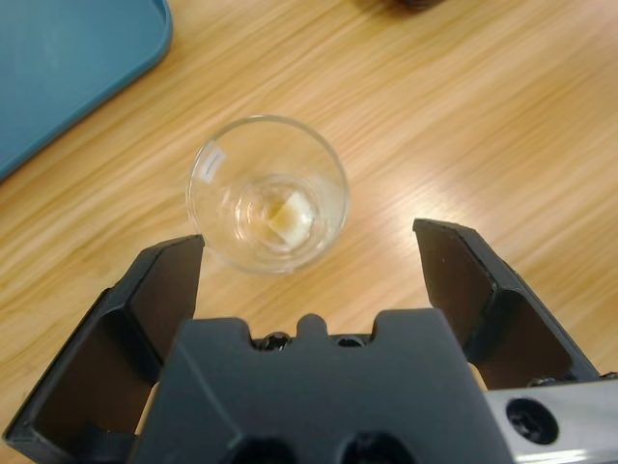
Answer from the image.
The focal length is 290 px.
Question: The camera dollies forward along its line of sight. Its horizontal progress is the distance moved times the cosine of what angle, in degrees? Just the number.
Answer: 87

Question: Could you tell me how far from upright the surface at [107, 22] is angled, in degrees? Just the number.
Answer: 89

